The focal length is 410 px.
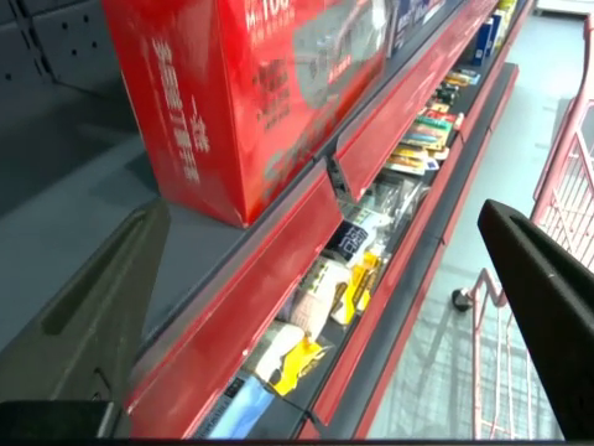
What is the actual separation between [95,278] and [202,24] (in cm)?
11.1

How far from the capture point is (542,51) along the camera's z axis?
274.2 cm

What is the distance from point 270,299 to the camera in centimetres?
23.1

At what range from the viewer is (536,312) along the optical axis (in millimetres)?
98

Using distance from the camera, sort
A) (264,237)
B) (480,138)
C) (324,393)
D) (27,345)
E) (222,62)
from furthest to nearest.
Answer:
(480,138) > (324,393) > (264,237) > (222,62) > (27,345)

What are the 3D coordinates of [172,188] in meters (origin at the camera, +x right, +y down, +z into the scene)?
(-0.072, -0.020, 0.239)

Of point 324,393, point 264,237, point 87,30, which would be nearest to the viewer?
point 264,237

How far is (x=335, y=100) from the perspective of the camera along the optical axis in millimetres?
286

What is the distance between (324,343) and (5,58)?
53.6cm

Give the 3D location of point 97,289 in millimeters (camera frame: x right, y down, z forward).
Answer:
(-43, 14, 89)

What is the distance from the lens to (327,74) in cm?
25.8

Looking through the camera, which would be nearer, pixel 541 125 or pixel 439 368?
pixel 439 368

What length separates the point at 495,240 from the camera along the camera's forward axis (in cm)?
11.9

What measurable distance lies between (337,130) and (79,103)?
0.224 metres

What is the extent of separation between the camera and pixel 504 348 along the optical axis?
1201 mm

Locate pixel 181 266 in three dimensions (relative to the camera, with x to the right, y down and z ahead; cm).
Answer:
(-6.0, 2.3, 21.4)

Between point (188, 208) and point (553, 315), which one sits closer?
point (553, 315)

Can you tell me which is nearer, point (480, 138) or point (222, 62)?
point (222, 62)

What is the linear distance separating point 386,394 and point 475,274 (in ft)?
1.832

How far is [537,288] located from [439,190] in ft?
3.024

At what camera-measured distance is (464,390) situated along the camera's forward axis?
1.135 meters

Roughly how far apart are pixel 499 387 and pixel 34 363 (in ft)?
4.163

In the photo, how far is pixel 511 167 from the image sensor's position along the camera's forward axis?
1.854 meters
